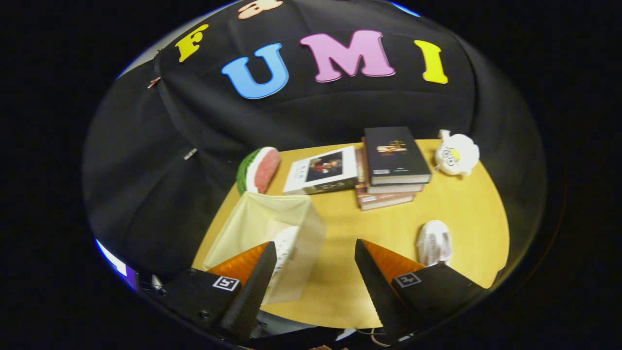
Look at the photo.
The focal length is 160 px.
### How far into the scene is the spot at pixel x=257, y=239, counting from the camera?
I'd estimate 43.7 centimetres.

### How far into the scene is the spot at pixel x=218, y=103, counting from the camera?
I'd estimate 69.3 centimetres.

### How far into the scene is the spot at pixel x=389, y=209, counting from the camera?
I'd estimate 42.9 centimetres.

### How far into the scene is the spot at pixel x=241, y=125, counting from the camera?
I'd estimate 80.1 centimetres.

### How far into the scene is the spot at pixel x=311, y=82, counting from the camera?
I'd estimate 61.0 centimetres.

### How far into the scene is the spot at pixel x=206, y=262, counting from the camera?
I'd estimate 26.7 centimetres.

